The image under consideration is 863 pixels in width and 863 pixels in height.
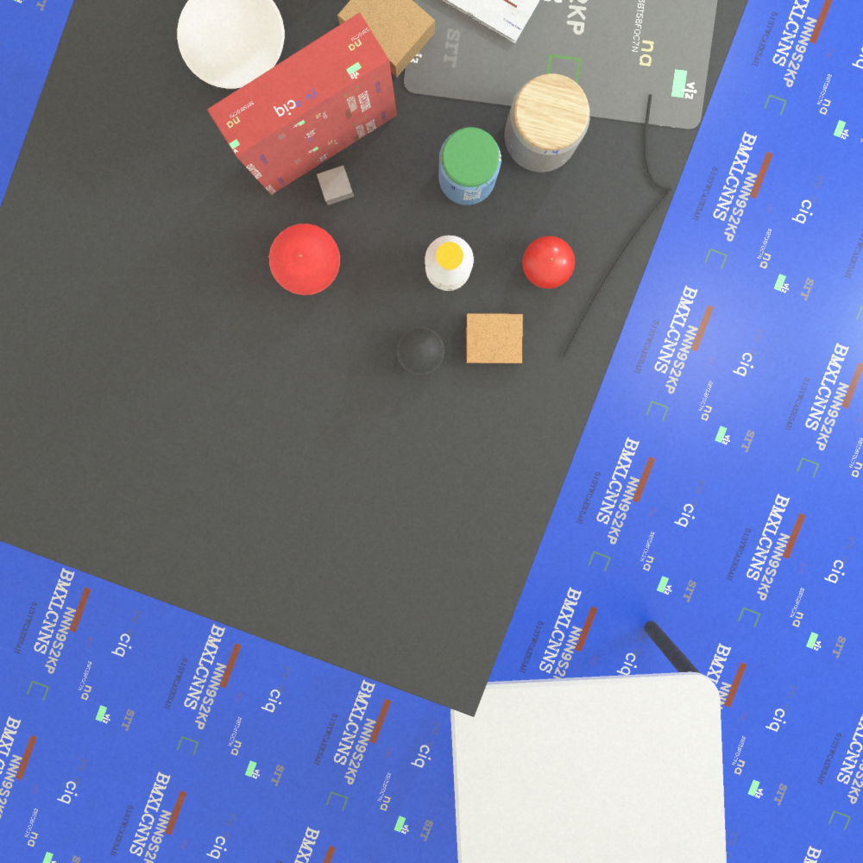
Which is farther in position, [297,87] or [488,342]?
[488,342]

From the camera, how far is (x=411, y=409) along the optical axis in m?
1.474

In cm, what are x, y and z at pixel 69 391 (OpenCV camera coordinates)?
(-44.4, -4.9, 147.4)

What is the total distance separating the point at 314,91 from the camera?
1197mm

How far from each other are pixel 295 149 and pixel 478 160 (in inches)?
7.93

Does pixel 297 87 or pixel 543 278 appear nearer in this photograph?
pixel 297 87

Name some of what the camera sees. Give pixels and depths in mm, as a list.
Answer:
- bottle [449, 262]: 1307 mm
- block [335, 185]: 1428 mm

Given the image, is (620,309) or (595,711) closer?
(620,309)

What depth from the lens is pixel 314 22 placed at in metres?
1.452

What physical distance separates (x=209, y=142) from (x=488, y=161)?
36.4cm

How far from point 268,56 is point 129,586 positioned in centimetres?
66.8

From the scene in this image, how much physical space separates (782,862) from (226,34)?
6.326ft

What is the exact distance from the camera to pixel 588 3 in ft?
4.749

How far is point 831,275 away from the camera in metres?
2.377

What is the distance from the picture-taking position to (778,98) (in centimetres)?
236.1

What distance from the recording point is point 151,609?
241.3 cm

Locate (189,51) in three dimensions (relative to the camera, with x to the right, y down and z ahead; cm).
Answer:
(-28.9, -45.5, 143.6)

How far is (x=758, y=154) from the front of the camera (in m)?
2.366
